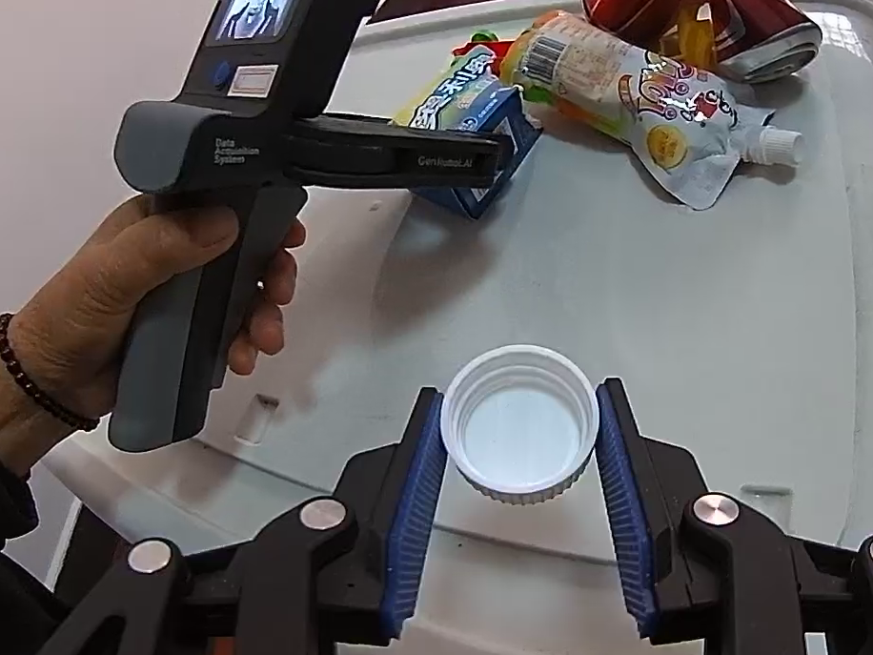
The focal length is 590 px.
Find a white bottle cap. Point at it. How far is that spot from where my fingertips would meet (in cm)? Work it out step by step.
Where the fingertips would meet: pixel (527, 420), depth ≈ 12.9 cm
White bottle cap: pixel (522, 434), depth ≈ 11.5 cm
Ahead = object depth − fingertip depth = 11.5 − 12.9 = -1.4 cm
Right of the fingertips ≈ -0.1 cm
Down from the fingertips ≈ -0.1 cm
Total distance = √(ahead² + right² + down²) = √((-1.4)² + (-0.1)² + (-0.1)²) = 1.4 cm
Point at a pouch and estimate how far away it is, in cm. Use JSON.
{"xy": [652, 96], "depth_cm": 26.4}
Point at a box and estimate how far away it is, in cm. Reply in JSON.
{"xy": [463, 110], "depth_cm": 28.6}
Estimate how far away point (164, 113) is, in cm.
14.6
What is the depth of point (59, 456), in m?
0.269
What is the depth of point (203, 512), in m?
0.225
